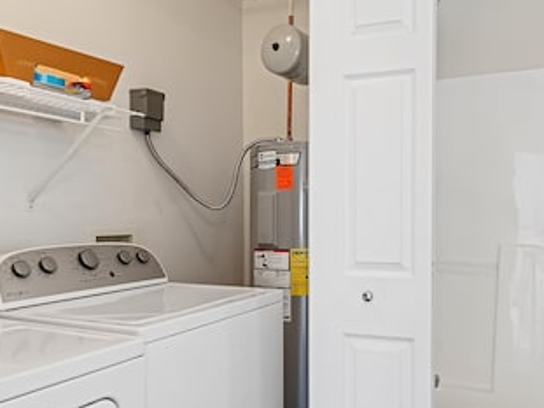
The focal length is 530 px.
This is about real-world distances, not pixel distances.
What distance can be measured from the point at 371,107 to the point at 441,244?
0.91 metres

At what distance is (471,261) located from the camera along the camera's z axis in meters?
2.16

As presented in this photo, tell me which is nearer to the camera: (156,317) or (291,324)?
(156,317)

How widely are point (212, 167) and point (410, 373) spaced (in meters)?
1.51

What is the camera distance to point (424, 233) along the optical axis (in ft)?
4.90

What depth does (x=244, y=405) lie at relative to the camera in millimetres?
1552

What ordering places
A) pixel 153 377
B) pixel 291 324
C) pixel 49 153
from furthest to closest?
1. pixel 291 324
2. pixel 49 153
3. pixel 153 377

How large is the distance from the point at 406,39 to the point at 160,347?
3.53 feet

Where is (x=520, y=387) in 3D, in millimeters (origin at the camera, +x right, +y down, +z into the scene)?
(984, 725, 2004)

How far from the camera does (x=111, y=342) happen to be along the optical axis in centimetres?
113

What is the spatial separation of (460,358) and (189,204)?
138 cm

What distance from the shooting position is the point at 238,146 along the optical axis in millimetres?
2875

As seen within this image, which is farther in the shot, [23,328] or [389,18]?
[389,18]

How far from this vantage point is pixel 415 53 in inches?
59.1

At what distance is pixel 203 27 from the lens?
2628mm

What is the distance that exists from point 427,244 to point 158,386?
2.65 feet

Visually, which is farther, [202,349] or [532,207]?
[532,207]

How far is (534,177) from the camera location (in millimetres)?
2047

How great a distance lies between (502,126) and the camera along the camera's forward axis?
6.91 feet

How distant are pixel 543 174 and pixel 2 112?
1948 millimetres

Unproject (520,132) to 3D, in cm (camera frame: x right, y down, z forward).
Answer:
(102, -29, 207)

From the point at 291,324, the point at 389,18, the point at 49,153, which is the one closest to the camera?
the point at 389,18

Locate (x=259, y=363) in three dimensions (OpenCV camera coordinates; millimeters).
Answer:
(-32, 489, 1629)
